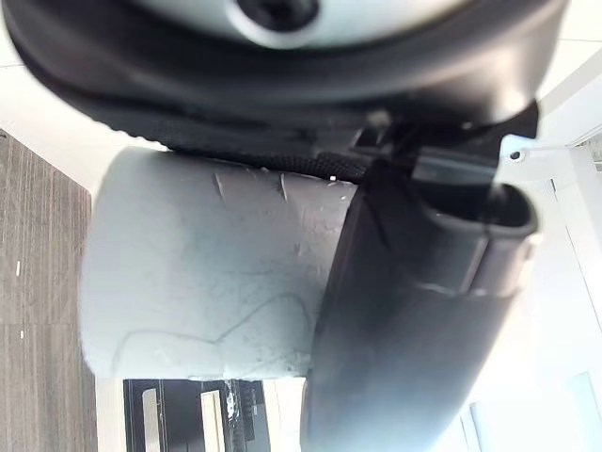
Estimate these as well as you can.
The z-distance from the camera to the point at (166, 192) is 76 millimetres.
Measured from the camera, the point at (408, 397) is 65 millimetres away.
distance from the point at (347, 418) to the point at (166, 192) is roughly 74 millimetres
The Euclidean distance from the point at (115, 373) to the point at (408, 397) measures 72 millimetres.
